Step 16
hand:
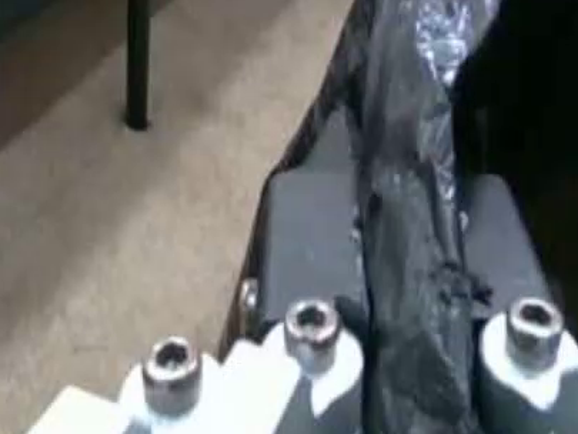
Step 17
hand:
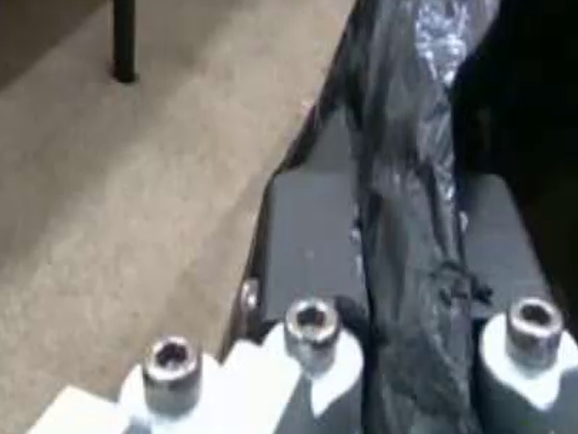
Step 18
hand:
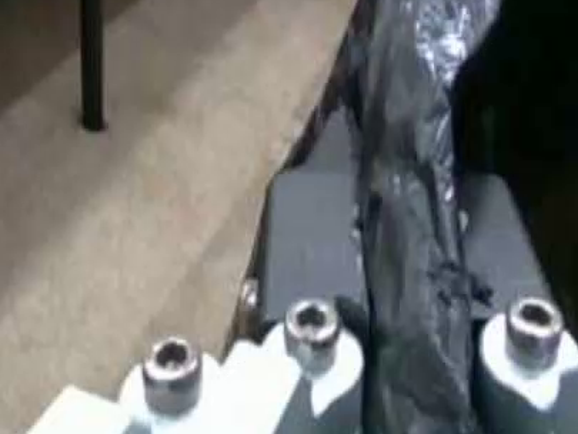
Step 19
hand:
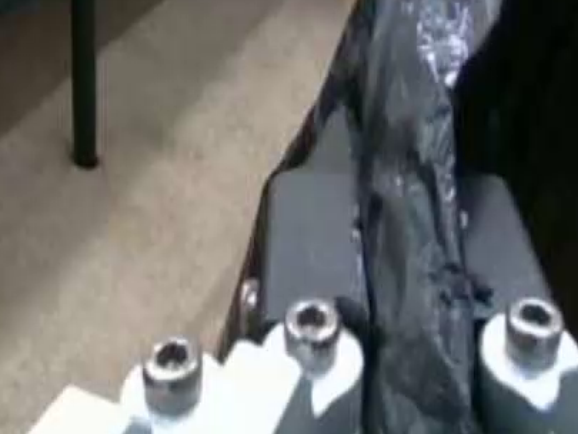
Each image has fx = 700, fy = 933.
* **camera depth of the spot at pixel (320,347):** 92 mm
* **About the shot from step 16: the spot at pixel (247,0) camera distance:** 1089 mm
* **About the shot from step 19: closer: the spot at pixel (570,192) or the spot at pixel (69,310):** The spot at pixel (570,192)
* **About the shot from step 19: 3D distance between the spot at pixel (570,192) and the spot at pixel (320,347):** 137 mm
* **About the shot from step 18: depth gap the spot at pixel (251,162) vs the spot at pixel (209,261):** 128 mm
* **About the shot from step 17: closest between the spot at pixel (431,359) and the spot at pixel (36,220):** The spot at pixel (431,359)
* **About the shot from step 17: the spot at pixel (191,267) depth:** 633 mm
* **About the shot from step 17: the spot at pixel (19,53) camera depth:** 810 mm
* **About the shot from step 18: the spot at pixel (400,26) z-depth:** 119 mm
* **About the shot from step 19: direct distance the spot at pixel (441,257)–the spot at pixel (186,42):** 921 mm
